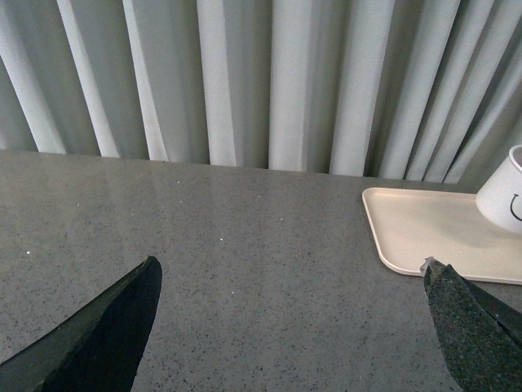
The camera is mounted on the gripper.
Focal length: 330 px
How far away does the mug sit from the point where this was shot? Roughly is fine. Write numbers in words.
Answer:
Thirty-nine centimetres
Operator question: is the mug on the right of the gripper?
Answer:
Yep
